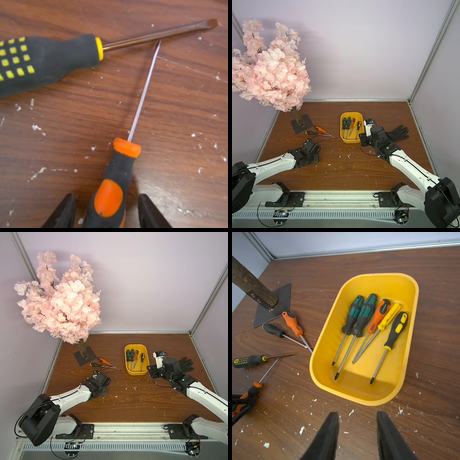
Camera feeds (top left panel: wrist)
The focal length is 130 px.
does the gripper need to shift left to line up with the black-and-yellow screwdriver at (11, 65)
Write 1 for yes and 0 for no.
1

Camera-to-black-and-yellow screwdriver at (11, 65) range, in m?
Roughly 0.069 m.

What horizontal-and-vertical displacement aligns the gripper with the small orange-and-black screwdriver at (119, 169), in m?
Needs 0.009 m right and 0.025 m up to point at the small orange-and-black screwdriver at (119, 169).

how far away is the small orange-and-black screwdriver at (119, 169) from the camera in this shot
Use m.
About 0.083 m from the camera.

